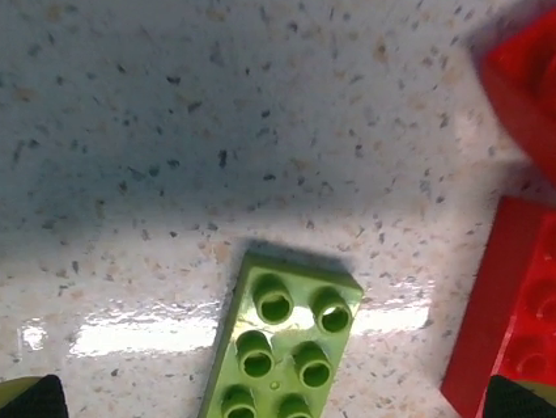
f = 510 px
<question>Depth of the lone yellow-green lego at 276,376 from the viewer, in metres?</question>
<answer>0.135 metres</answer>
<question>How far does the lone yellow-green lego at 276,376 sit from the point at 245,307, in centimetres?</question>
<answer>2.2 centimetres</answer>
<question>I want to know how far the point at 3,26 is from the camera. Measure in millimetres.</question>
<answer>111 millimetres</answer>
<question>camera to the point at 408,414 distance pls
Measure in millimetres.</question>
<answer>158 millimetres</answer>
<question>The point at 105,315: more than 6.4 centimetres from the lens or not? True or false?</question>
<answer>true</answer>
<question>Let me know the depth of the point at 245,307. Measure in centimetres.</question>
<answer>12.9 centimetres</answer>
